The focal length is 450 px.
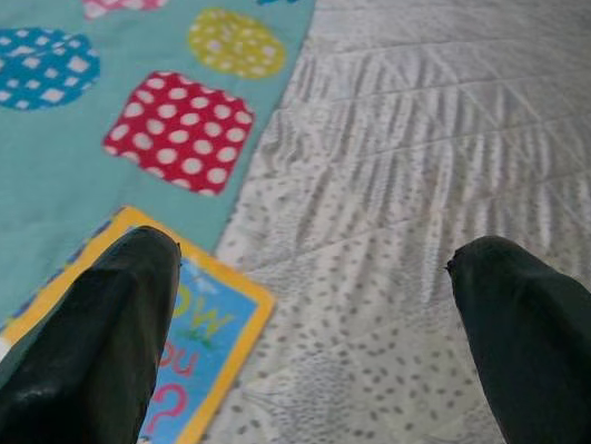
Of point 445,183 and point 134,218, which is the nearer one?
point 134,218

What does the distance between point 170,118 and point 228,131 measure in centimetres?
6.5

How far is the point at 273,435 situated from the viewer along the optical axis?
14.12 inches

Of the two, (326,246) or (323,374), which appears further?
(326,246)

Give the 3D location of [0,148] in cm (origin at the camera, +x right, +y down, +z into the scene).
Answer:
(-27.7, -6.9, 41.6)

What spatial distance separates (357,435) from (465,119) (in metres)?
0.48

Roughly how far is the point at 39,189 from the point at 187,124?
169mm

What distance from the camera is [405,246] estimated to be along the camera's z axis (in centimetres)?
50.1

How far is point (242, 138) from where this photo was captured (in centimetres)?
51.1

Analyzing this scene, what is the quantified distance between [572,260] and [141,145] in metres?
0.52

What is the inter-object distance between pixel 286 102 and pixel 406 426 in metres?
0.39

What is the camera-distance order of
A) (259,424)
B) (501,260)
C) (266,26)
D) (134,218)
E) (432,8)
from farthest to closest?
(432,8), (266,26), (134,218), (259,424), (501,260)

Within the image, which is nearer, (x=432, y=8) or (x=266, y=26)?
(x=266, y=26)

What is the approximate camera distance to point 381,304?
452 millimetres

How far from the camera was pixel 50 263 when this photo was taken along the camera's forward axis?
1.211ft

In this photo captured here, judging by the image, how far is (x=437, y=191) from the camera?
564 millimetres

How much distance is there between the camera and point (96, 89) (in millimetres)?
488

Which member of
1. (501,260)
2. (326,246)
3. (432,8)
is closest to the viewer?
(501,260)

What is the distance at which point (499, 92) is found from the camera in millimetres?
730

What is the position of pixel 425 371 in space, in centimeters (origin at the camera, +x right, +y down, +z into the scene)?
(12.2, 14.0, 42.6)

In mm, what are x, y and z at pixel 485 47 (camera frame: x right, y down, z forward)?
(327, -301, 801)

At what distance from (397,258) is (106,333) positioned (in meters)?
0.45

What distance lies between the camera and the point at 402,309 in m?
0.46
